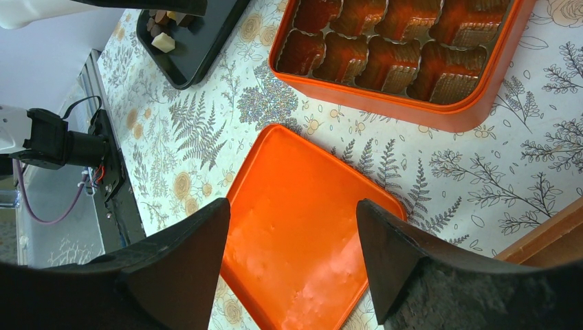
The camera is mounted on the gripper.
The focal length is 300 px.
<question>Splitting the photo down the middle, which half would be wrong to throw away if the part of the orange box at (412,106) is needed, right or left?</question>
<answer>right</answer>
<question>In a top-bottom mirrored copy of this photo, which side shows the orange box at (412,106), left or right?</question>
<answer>right</answer>
